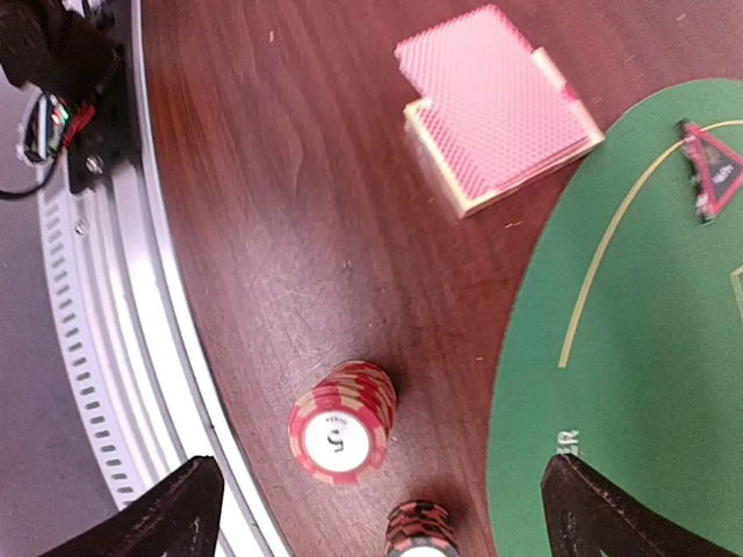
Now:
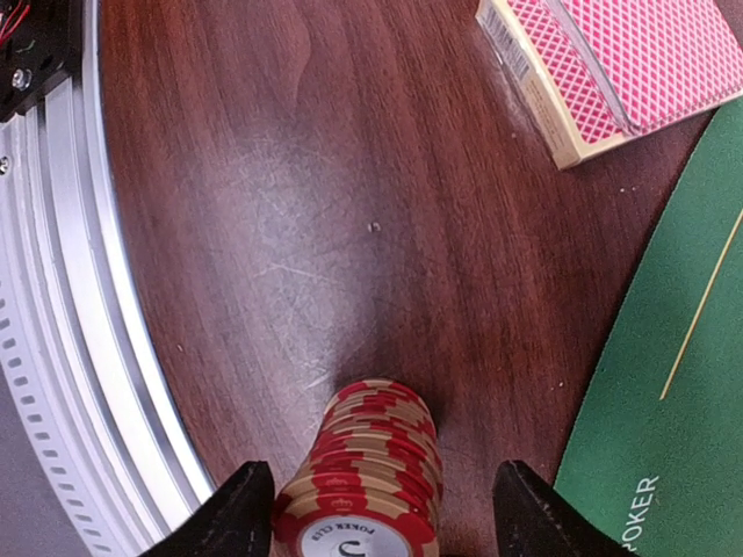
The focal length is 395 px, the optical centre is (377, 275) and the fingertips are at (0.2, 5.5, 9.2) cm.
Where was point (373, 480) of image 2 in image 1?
[345, 390]
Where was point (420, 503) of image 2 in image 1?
[373, 405]
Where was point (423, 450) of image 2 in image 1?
[376, 386]
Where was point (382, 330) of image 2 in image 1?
[356, 328]
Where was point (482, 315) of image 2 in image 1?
[419, 314]
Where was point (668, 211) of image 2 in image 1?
[546, 235]
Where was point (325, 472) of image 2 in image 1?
[317, 387]
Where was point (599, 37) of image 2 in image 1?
[470, 133]
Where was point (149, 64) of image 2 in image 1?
[195, 162]
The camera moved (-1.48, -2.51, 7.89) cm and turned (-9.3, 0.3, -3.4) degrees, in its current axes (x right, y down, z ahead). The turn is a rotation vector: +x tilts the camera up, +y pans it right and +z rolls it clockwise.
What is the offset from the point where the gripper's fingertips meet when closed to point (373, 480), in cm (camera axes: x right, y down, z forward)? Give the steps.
In image 1: (345, 390)
Lens distortion: too large to triangulate
Depth by eye ~ 7.8 cm
Right of the camera ~ -0.1 cm
Down from the camera ~ 4.4 cm
Offset = (right, down, depth) - fingertips = (-0.1, 4.4, 7.8) - (0.2, 5.5, 9.2) = (-0.3, -1.1, -1.4) cm
Is that point where the fingertips would close? maybe
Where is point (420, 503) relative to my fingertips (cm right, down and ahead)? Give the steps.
In image 1: (373, 405)
Lens distortion: too large to triangulate
Depth by eye ~ 7.8 cm
Right of the camera ~ 1.0 cm
Down from the camera ~ 5.1 cm
Offset = (right, down, depth) - fingertips = (1.0, 5.1, 7.8) - (0.2, 5.5, 9.2) = (0.8, -0.4, -1.4) cm
Is that point where the fingertips would close? yes
